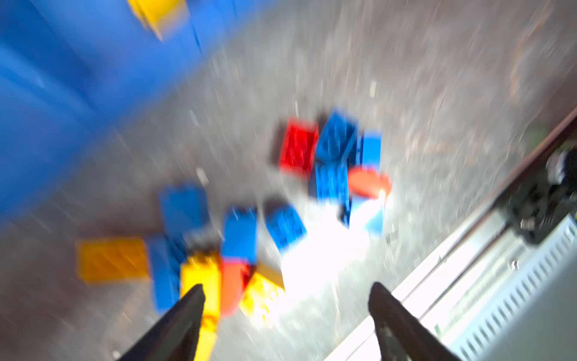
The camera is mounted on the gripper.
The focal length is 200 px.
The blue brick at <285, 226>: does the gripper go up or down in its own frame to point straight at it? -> Down
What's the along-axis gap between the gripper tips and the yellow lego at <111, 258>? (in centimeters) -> 8.0 cm
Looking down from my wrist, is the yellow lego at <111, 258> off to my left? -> Yes
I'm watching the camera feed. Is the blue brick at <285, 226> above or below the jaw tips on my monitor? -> Above
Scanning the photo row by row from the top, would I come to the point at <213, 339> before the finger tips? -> No
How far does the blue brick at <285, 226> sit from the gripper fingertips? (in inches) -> 3.7 in
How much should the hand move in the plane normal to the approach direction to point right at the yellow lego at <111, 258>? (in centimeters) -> Left 16.3 cm, down 6.0 cm
